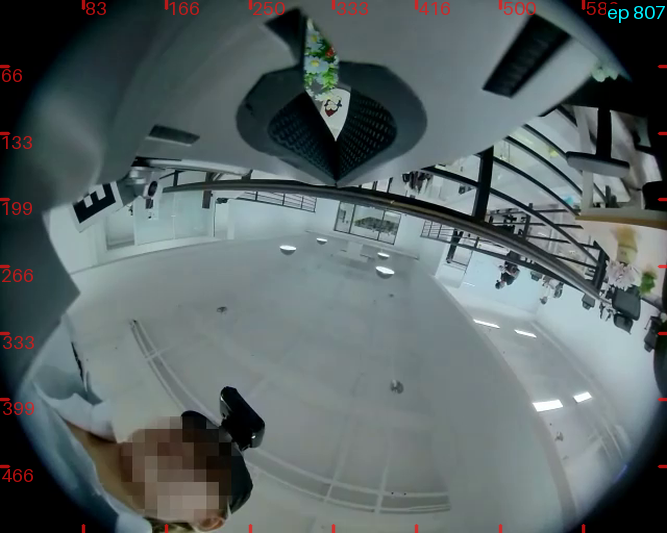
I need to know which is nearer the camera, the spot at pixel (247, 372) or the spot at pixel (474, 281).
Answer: The spot at pixel (247, 372)
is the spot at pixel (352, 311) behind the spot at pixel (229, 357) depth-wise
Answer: Yes
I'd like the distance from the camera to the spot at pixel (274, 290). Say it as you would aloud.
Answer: Fourteen feet
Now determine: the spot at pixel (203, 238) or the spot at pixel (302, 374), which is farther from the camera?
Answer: The spot at pixel (203, 238)
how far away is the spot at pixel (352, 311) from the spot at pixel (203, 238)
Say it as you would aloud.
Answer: Eighteen feet
